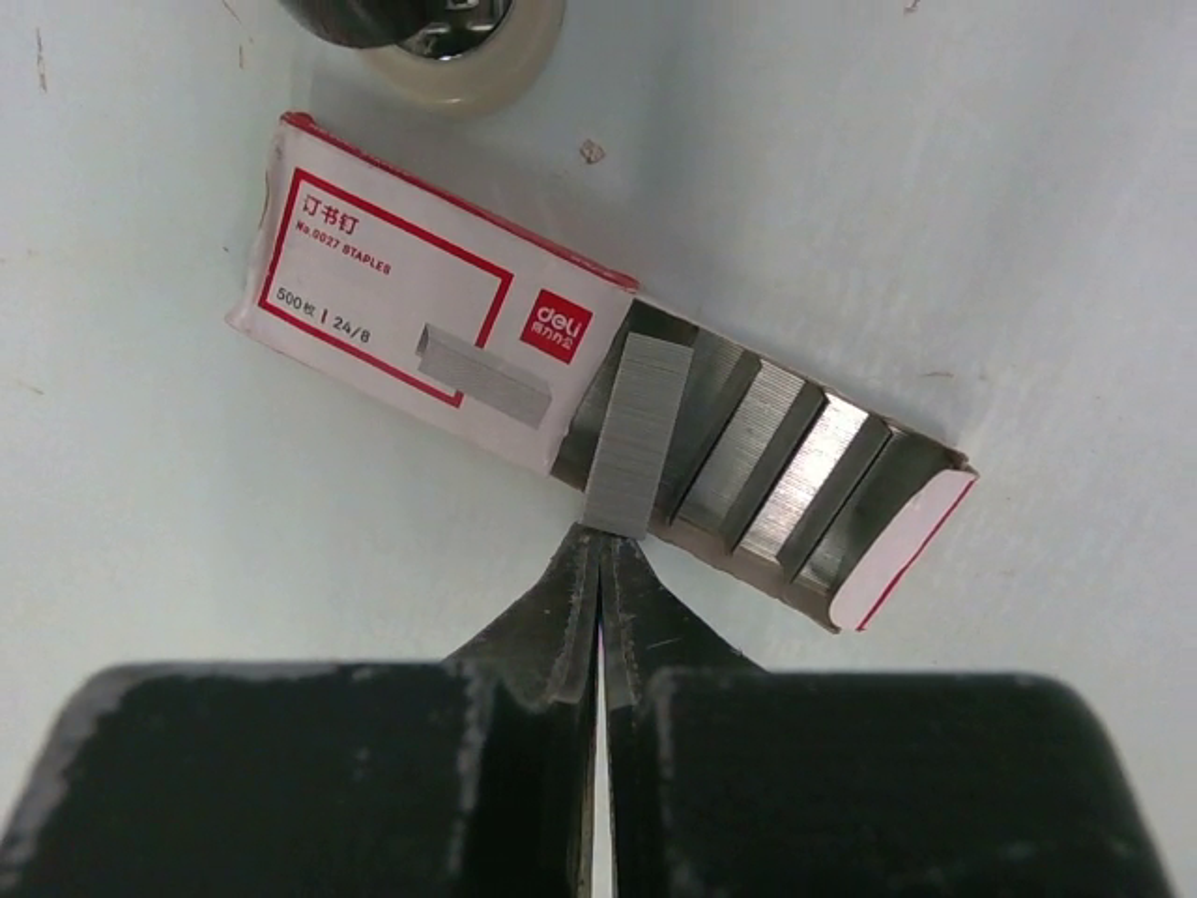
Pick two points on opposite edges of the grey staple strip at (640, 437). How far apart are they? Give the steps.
Real size ≈ 1.2 cm
Edges: (604, 427), (669, 445)
Size in pixels = sqrt((669 - 604)^2 + (445 - 427)^2) = 67 px
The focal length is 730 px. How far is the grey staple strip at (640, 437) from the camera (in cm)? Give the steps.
Distance = focal length * real size / size in pixels = 730 * 1.2 / 67 = 13.1 cm
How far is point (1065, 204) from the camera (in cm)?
11.9
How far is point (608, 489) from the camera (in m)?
0.136
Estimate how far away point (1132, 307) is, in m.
0.123
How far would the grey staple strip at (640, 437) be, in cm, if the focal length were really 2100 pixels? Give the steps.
Distance = focal length * real size / size in pixels = 2100 * 1.2 / 67 = 37.6 cm
